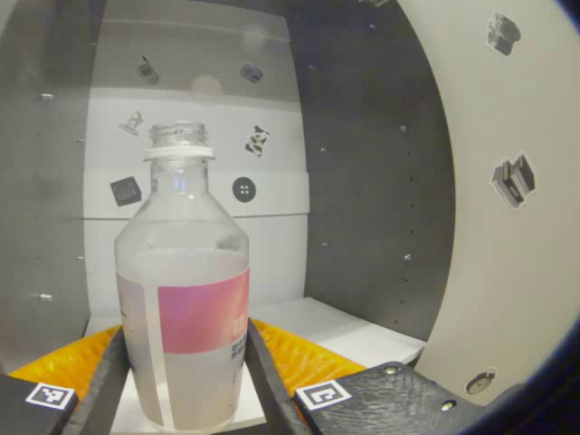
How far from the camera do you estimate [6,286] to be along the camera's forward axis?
0.092m

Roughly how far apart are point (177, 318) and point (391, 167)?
32.7cm

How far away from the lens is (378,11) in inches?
11.56

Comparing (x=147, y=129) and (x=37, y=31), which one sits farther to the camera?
(x=147, y=129)

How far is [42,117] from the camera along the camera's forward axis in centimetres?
14.0

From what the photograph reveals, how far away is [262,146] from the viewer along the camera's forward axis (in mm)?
467

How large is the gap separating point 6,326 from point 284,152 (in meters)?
0.467

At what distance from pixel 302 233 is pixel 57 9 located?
490 mm

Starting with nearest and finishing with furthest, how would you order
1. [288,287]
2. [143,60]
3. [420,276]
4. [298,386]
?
[298,386]
[420,276]
[143,60]
[288,287]

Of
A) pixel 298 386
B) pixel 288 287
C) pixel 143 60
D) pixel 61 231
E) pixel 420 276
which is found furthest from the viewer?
pixel 288 287

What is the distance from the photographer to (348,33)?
14.13 inches

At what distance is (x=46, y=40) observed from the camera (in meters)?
0.110

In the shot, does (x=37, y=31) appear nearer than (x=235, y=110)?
Yes

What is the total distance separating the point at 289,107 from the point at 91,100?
0.343 metres

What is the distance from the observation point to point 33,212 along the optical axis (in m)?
0.137

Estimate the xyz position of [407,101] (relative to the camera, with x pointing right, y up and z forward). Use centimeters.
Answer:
(15.6, 14.5, 30.9)

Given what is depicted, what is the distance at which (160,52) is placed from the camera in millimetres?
373

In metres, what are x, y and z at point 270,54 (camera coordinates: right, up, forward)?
(-0.013, 0.351, 0.480)

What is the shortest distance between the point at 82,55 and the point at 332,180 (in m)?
0.413

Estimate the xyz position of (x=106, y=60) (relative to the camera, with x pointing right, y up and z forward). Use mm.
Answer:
(-276, 288, 327)

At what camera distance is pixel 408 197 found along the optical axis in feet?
1.086

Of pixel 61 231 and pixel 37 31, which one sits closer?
pixel 37 31

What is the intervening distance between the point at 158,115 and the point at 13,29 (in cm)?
33.1
